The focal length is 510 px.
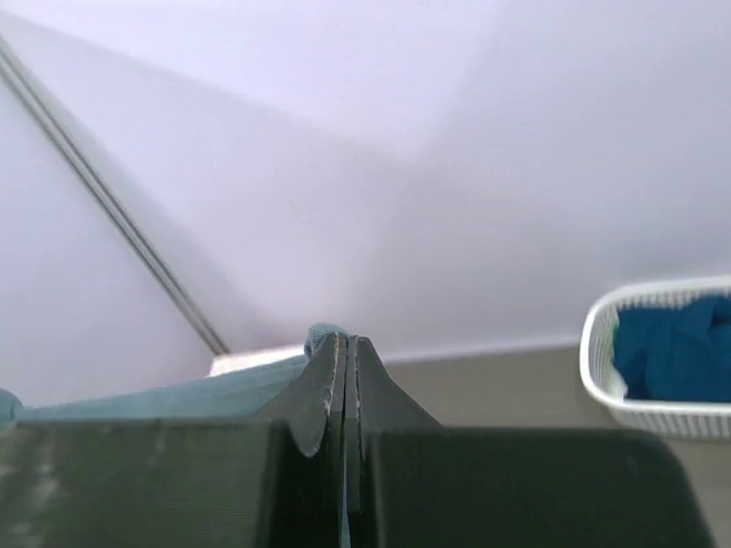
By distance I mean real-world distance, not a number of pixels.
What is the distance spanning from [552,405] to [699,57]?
509mm

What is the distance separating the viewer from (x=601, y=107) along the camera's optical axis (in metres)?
0.66

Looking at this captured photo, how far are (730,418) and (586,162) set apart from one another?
364 millimetres

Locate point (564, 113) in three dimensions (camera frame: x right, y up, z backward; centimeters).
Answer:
(26.2, 21.2, -67.7)

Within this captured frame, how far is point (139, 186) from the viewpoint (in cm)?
99.1

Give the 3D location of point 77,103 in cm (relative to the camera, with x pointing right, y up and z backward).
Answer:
(-52.6, 31.1, -91.4)

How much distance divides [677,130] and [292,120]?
53.6cm

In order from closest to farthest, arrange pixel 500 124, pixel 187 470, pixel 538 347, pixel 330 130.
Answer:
pixel 187 470, pixel 500 124, pixel 330 130, pixel 538 347

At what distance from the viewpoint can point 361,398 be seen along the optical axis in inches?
3.65

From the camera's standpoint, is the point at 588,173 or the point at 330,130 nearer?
the point at 588,173

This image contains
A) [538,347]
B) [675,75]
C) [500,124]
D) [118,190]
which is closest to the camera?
[675,75]

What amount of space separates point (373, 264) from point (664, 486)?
896 millimetres

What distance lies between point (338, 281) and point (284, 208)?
17.4cm

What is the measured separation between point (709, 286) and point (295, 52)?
0.69 meters

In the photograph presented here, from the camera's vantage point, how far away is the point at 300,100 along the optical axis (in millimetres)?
779

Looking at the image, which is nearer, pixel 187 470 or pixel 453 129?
pixel 187 470

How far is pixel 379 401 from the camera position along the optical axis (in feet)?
0.30

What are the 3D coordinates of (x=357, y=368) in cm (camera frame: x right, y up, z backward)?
(-0.2, -2.1, -11.1)

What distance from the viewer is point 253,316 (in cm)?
112.5

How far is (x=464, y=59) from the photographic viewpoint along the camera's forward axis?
672 mm

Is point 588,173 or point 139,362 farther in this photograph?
point 139,362

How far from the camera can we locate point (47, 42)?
855 millimetres

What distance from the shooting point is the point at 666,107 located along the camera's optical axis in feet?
2.08
